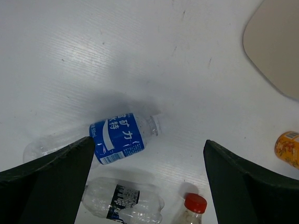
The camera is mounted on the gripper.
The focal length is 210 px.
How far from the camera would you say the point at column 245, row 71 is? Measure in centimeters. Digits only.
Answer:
35.1
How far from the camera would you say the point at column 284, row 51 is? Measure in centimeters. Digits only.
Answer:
34.3
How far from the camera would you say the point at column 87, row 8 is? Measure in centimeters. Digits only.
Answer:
29.6
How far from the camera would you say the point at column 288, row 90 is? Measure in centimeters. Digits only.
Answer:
36.0
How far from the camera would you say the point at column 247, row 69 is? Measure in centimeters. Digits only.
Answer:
35.1
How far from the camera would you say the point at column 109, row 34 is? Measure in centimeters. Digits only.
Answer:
30.8
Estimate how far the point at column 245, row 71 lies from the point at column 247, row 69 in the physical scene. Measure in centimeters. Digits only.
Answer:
0.5
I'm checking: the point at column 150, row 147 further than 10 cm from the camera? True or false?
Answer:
True.
